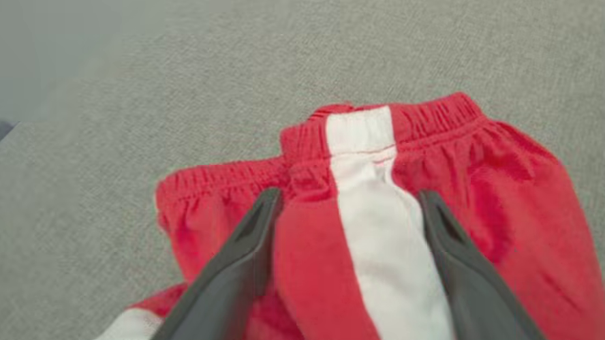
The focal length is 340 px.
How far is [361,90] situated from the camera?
0.200 metres

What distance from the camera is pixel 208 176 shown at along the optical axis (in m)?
0.121

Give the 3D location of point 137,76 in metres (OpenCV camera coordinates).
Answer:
(-0.116, -0.067, 0.250)

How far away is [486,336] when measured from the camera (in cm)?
5.7

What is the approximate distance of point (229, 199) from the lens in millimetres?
115

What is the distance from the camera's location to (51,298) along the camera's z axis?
0.168 meters

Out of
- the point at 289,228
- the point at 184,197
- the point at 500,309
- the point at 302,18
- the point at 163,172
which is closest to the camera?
the point at 500,309

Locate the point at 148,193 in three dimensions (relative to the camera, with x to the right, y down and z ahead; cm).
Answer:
(-8.3, 1.3, 18.9)

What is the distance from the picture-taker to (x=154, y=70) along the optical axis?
0.816 ft

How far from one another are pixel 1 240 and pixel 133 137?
0.091 m

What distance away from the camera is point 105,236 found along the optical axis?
0.181 m

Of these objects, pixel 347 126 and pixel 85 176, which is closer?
pixel 347 126

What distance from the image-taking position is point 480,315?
0.198 feet

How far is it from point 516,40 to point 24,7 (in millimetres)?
571

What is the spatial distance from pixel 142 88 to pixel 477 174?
22.2 centimetres

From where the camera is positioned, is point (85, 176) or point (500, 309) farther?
point (85, 176)

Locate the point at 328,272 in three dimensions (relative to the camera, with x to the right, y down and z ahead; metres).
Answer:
(0.006, 0.024, 0.076)

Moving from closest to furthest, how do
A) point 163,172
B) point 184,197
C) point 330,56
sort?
point 184,197 < point 163,172 < point 330,56

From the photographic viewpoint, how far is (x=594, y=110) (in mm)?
170

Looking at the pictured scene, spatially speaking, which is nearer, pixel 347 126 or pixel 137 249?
pixel 347 126

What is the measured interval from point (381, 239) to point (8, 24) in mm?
577

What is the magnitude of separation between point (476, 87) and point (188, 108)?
0.177 meters

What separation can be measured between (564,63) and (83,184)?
0.298 metres
